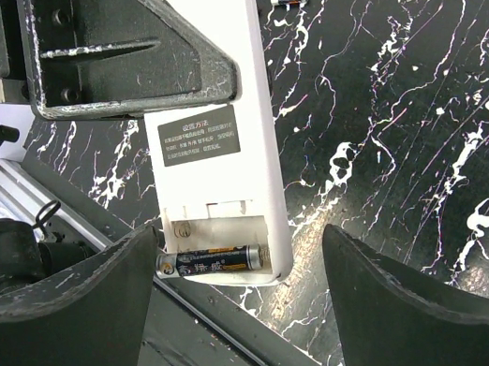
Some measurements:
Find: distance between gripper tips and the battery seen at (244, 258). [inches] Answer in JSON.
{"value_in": 0.6}
